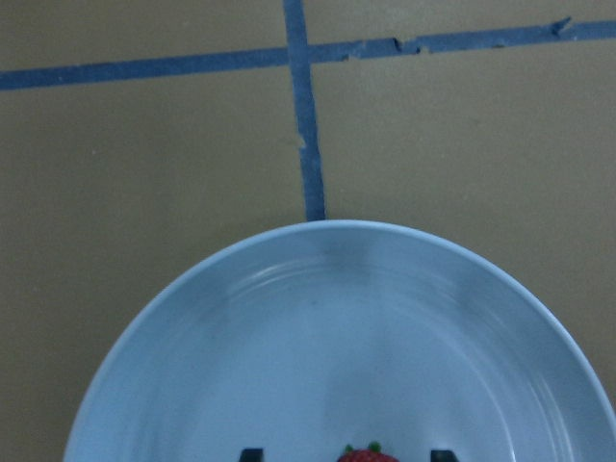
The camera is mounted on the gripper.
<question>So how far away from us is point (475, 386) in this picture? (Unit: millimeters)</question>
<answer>It's 181 millimeters away.</answer>
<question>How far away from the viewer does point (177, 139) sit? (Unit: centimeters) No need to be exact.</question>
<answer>Approximately 21 centimeters.</answer>
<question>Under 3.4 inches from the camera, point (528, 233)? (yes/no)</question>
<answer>No</answer>
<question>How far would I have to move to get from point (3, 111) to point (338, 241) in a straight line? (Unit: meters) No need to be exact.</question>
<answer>They're about 0.17 meters apart.</answer>
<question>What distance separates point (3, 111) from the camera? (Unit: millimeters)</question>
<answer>It's about 207 millimeters away.</answer>
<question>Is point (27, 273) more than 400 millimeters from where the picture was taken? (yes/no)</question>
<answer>No</answer>
